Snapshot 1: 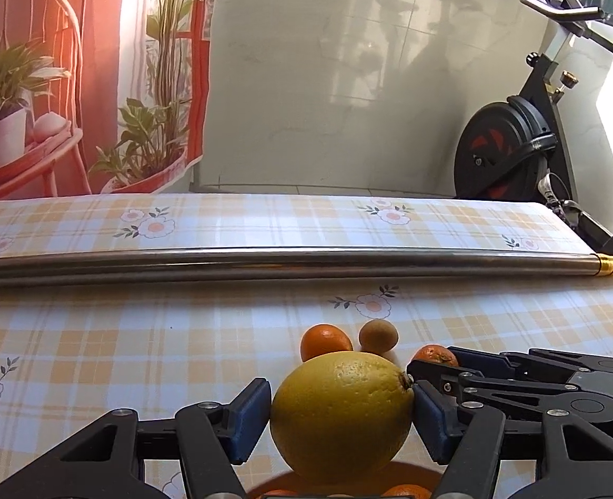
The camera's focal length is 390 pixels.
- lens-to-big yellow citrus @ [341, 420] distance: 11cm
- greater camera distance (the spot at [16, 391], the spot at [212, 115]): The spot at [212, 115]
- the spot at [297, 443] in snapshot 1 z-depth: 12cm
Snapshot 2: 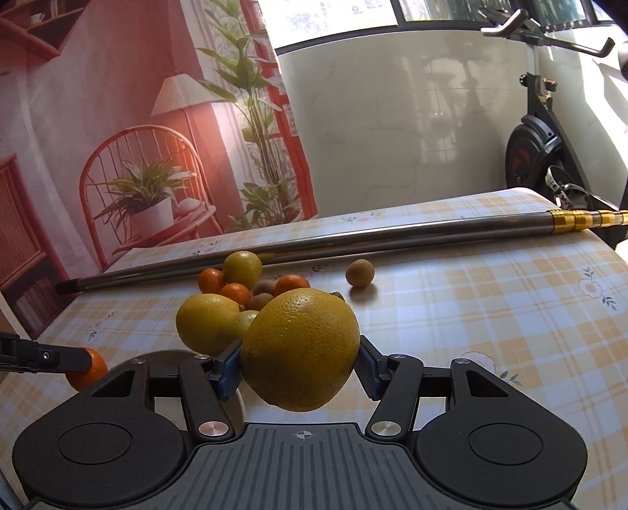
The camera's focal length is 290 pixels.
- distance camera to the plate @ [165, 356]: 24cm
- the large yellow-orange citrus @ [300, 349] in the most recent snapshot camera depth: 10cm
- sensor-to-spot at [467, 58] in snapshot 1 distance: 132cm
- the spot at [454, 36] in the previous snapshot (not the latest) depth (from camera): 126cm
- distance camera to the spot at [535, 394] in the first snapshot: 17cm
